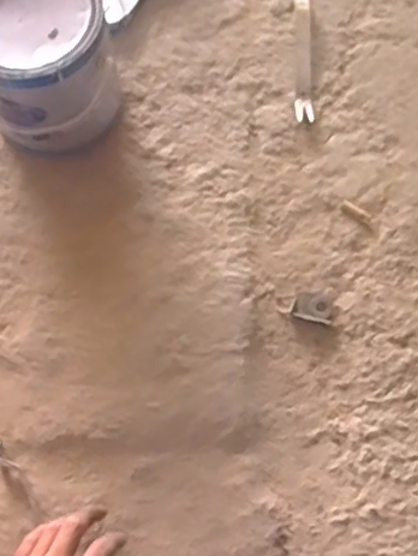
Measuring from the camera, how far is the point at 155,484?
0.659 m

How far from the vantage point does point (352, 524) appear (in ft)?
2.150

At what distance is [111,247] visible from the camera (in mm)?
751

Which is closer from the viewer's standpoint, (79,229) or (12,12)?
(12,12)

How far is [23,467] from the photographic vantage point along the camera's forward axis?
0.671 meters

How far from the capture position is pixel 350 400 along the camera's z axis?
2.305 ft

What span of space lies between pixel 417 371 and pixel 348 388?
73 millimetres

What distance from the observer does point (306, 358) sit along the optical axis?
71.7cm

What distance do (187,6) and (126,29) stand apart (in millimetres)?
87

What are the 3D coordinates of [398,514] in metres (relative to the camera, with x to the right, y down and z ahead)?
(0.182, 0.228, 0.659)

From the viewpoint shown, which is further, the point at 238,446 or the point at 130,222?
the point at 130,222

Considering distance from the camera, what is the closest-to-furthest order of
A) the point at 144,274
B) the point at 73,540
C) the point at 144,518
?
the point at 73,540 < the point at 144,518 < the point at 144,274

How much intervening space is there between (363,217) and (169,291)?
0.235 m

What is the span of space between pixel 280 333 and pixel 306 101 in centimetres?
29.5

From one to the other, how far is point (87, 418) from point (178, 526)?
0.138m

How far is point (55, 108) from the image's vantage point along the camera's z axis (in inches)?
27.83

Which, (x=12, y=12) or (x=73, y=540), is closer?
(x=73, y=540)

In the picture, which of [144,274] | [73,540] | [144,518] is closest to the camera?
[73,540]

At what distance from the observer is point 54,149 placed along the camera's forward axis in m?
0.781

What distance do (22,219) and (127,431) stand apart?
0.276 metres

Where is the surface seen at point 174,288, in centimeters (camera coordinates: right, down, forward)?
(-3.7, 1.2, 72.8)

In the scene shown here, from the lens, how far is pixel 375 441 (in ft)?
2.250

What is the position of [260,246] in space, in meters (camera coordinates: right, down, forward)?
(0.057, -0.035, 0.754)
